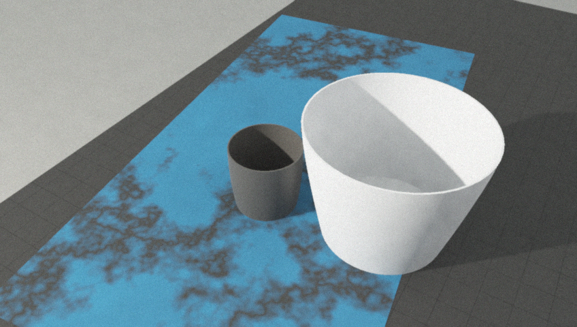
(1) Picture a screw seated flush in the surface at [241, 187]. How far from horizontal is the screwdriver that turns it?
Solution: 2°
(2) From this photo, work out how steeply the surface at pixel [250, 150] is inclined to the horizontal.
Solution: 88°
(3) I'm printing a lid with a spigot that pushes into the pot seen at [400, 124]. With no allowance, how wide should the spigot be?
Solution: 5 inches
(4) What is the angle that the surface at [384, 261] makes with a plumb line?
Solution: 12°
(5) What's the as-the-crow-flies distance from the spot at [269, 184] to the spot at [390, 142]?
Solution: 5 inches
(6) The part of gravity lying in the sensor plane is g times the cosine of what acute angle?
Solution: 41°
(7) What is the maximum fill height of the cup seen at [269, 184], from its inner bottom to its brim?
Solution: 2 inches
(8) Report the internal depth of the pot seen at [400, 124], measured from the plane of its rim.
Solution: 4 inches
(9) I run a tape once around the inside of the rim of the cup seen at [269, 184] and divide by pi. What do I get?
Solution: 2 inches
